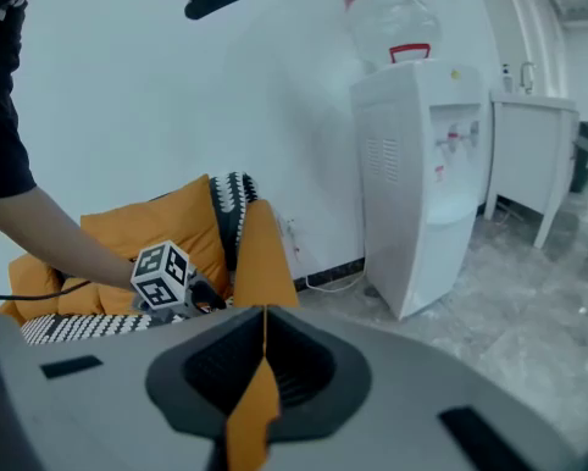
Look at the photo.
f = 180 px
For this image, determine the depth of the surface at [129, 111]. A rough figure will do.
37 cm
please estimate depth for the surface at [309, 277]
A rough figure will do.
87 cm
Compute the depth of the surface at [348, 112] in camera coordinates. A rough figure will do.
54 cm
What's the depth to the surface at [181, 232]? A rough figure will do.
42 cm
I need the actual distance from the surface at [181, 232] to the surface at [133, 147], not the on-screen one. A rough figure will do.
38 cm
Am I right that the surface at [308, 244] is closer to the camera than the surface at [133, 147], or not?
no
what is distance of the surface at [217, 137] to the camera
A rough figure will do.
49 cm
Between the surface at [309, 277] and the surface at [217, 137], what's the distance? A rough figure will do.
71 cm
